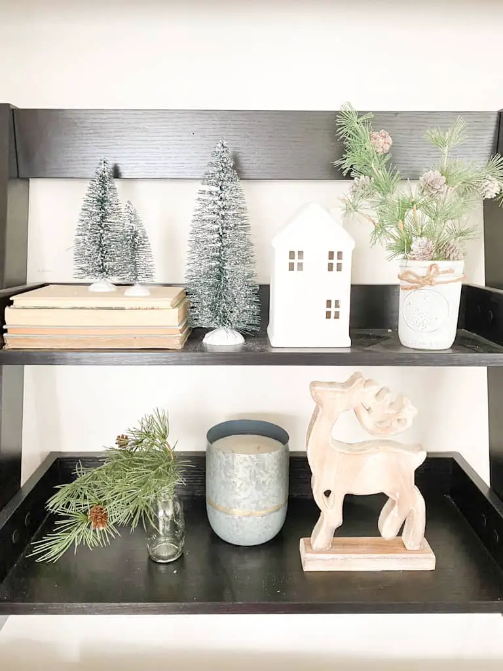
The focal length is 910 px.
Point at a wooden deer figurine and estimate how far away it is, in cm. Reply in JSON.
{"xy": [365, 478], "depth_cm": 107.7}
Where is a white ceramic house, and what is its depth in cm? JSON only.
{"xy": [310, 282], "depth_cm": 104.4}
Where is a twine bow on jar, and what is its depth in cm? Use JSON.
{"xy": [427, 278], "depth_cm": 102.8}
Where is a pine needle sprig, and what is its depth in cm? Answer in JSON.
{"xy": [115, 491], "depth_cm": 109.0}
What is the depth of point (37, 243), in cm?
119.7
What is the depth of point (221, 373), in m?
1.228
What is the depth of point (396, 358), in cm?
102.2
